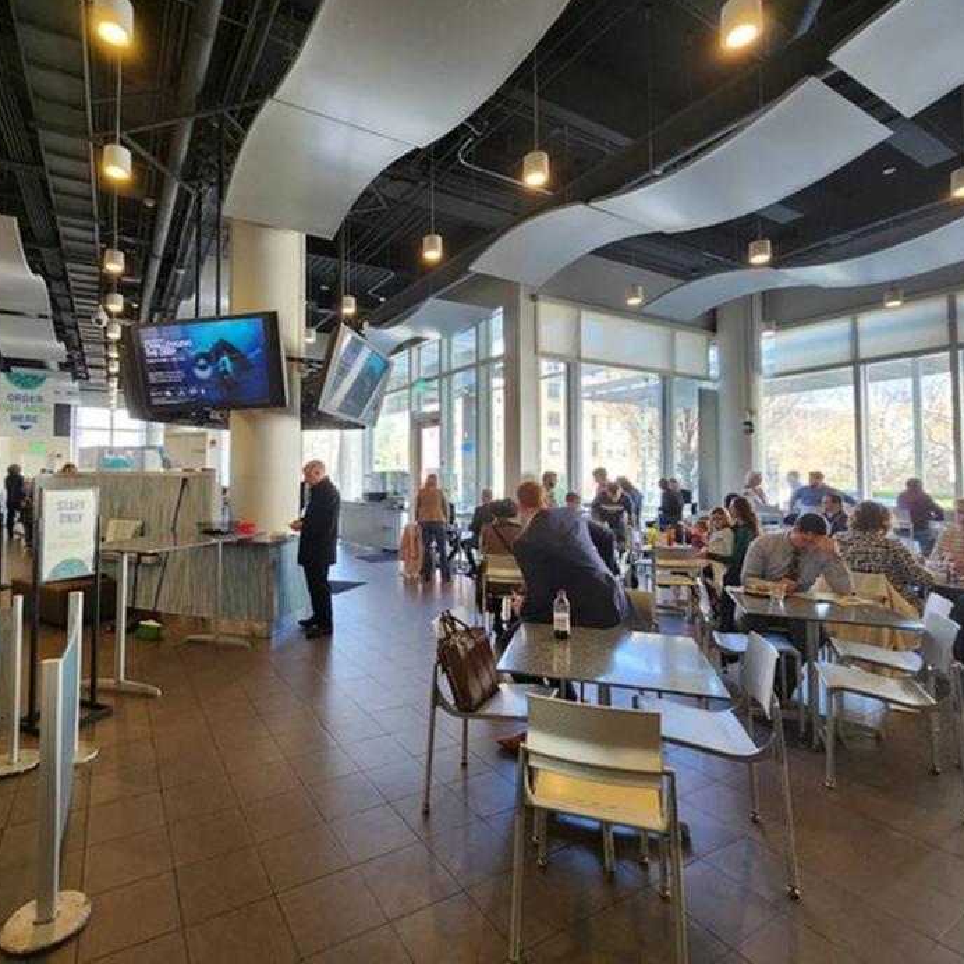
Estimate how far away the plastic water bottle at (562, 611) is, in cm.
270.7
